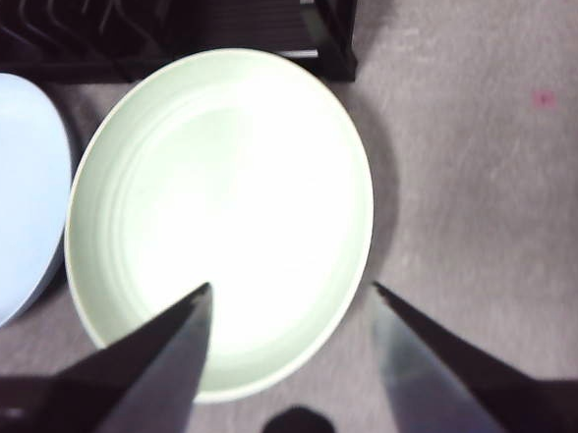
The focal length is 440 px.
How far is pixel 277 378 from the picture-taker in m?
0.218

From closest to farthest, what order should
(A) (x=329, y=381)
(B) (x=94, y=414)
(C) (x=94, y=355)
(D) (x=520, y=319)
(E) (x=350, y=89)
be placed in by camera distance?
(B) (x=94, y=414) → (C) (x=94, y=355) → (D) (x=520, y=319) → (A) (x=329, y=381) → (E) (x=350, y=89)

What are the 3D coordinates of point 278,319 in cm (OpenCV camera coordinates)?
(-0.6, 6.0, 25.7)

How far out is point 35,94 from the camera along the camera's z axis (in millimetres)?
334

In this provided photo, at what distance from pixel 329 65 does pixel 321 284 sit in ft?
0.410

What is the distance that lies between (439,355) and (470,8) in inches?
8.80

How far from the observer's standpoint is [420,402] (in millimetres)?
96

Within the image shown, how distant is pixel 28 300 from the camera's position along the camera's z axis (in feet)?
0.957

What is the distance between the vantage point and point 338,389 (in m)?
0.241

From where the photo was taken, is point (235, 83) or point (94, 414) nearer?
point (94, 414)

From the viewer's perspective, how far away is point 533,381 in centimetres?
6.2

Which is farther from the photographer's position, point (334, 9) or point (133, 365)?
point (334, 9)

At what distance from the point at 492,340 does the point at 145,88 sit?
24.3cm

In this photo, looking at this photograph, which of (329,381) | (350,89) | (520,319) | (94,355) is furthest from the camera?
(350,89)

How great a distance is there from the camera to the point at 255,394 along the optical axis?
257 mm

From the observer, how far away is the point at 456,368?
85 millimetres

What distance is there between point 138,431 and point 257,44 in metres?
0.253

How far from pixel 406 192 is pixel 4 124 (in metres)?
0.323

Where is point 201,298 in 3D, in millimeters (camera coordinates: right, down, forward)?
(-23, 21, 115)

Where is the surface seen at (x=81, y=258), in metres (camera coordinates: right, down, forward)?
(-0.128, 0.026, 0.275)

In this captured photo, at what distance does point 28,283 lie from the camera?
322 mm

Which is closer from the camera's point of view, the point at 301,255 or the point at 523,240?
the point at 523,240

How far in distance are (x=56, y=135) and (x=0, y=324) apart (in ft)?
0.462
